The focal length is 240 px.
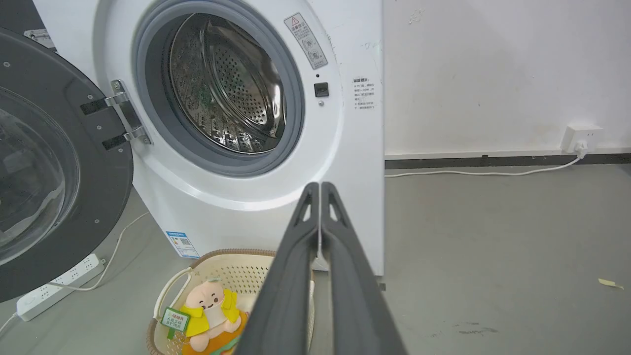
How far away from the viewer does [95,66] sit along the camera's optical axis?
442mm

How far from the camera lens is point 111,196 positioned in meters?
0.488

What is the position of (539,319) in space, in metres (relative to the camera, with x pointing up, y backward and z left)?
(-0.300, -0.475, -0.468)

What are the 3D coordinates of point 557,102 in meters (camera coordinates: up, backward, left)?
(0.239, -0.759, -0.804)

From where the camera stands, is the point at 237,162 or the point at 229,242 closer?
the point at 237,162

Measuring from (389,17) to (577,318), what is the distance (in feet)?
2.915

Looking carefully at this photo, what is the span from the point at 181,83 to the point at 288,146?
31.7 centimetres

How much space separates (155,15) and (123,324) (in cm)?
73.8

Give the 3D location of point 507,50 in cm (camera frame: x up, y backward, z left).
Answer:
(38.4, -71.7, -59.5)

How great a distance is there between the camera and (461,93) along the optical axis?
81.0 cm

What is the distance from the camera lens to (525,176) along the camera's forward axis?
0.847 metres

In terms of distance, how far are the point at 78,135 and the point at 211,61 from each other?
13.57 inches

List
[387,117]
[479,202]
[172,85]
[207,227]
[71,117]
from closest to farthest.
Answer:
[71,117] → [172,85] → [207,227] → [479,202] → [387,117]

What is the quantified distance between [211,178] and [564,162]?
117.6 cm

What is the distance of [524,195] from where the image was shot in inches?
30.27

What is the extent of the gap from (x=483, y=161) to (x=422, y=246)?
18.79 inches

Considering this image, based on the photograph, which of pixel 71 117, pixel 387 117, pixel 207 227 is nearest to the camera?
pixel 71 117

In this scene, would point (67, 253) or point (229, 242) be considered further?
point (229, 242)

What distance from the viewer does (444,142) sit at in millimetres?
914

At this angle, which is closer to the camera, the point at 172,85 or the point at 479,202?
the point at 172,85

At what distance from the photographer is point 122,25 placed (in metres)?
0.406

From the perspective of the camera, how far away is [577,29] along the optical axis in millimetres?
645

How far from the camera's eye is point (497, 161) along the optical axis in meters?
0.894
